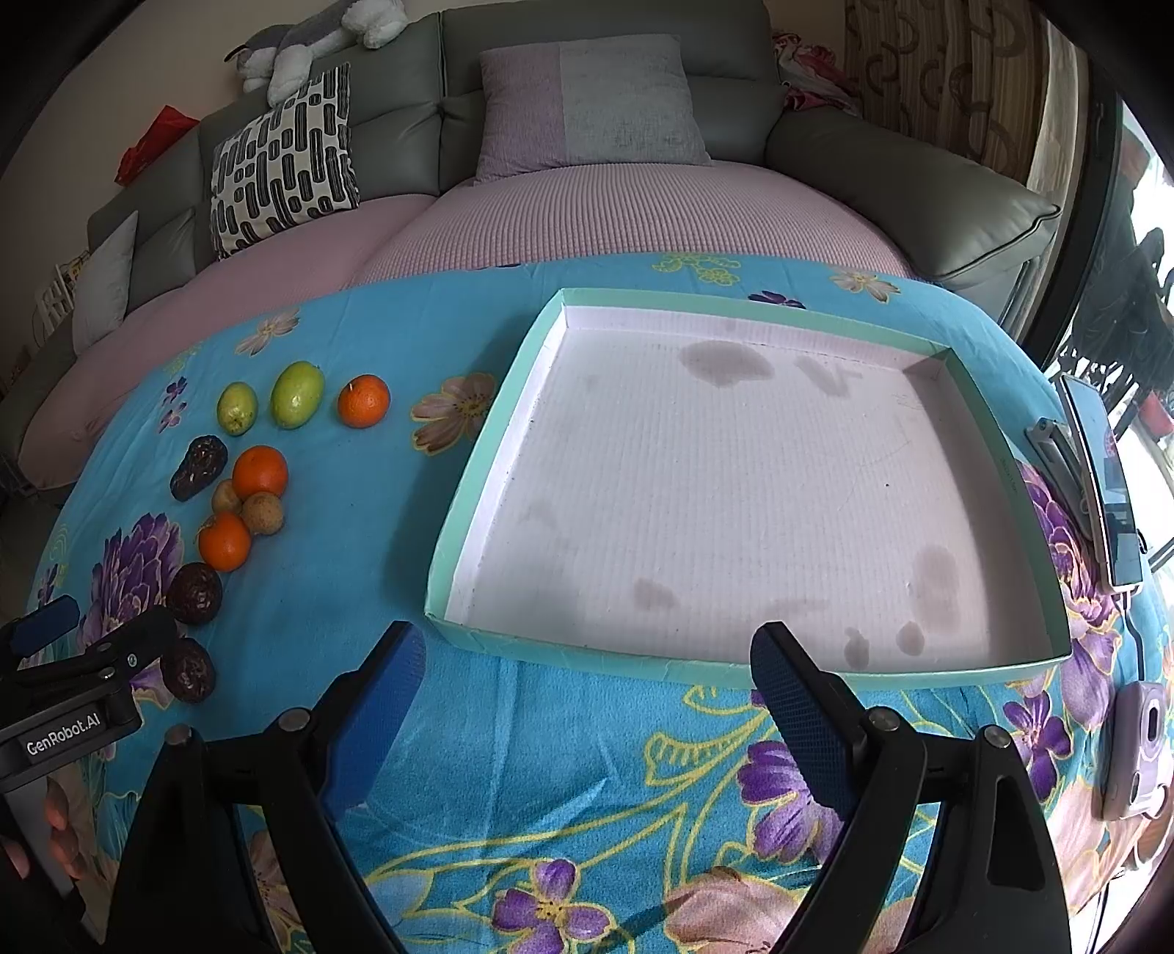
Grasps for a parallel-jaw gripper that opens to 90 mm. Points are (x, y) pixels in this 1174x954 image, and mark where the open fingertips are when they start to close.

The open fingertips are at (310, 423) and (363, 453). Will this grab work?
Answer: No

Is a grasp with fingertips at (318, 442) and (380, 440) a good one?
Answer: No

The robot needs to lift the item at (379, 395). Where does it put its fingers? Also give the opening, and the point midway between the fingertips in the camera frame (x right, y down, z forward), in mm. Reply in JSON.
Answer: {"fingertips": [[316, 440], [414, 373]], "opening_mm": 79, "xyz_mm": [-142, -64, 260]}

